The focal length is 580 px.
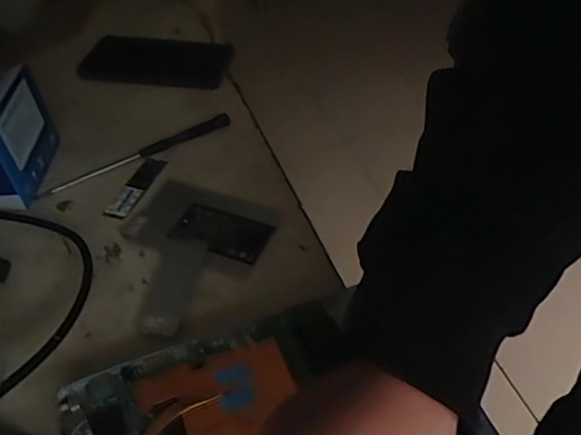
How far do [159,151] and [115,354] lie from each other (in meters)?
0.21

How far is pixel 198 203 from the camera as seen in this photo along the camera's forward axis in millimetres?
482

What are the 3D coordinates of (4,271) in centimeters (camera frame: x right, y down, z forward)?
(-20.6, 3.9, 41.8)

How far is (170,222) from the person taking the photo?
0.46 m

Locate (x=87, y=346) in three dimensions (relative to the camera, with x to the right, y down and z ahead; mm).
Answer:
(-136, 86, 389)

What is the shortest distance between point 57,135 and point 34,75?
0.178 ft

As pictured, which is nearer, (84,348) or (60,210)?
(84,348)

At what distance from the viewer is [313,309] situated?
38.6 centimetres

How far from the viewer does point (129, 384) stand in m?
0.35

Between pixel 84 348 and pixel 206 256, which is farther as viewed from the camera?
pixel 206 256

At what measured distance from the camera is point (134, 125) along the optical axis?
1.844 ft

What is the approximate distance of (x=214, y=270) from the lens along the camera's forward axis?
0.44 m

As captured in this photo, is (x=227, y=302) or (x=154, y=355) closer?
(x=154, y=355)

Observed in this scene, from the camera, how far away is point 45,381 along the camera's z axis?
0.36 metres

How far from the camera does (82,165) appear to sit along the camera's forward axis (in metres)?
0.51

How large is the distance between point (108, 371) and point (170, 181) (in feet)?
0.64

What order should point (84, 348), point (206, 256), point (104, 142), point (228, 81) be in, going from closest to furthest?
point (84, 348) < point (206, 256) < point (104, 142) < point (228, 81)

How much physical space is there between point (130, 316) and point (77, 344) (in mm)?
39

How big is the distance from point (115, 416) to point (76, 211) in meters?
0.20

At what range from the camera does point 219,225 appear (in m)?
0.46

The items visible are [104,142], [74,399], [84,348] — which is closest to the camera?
[74,399]

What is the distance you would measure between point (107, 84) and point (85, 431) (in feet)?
1.22

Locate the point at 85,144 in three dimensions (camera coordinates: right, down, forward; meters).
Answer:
(-0.188, -0.067, 0.535)
